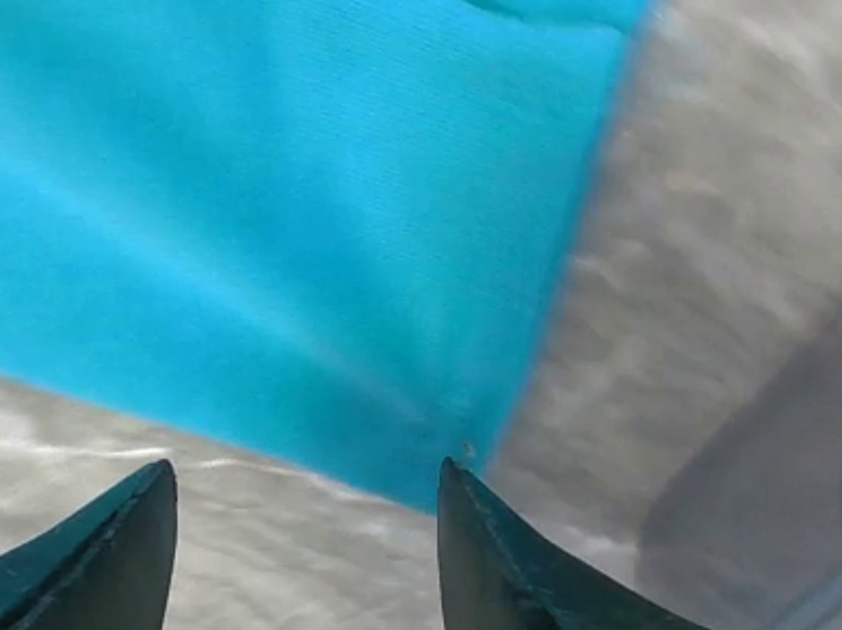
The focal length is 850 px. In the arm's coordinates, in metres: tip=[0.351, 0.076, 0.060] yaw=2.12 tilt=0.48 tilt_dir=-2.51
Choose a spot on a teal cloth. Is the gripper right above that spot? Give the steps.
Teal cloth: at (213, 150)
Spot straight below the gripper: (320, 380)
Gap right in the image ≈ -0.022 m
Gap up in the image ≈ 0.051 m
Image right, in the arm's axes = (cos(yaw), sin(yaw)) = (cos(2.12), sin(2.12)) = (-0.522, 0.853)
Image up, in the arm's axes = (-sin(yaw), cos(yaw)) = (-0.853, -0.522)
Move = gap right * image right + gap up * image up = -0.022 * (-0.522, 0.853) + 0.051 * (-0.853, -0.522) = (-0.032, -0.045) m
Target = tip + move = (0.351, 0.076) + (-0.032, -0.045) = (0.319, 0.031) m
Distance to move = sqrt((-0.032)^2 + (-0.045)^2) = 0.055 m
Lined up (within 0.02 m)? 0.055 >= 0.02, so no
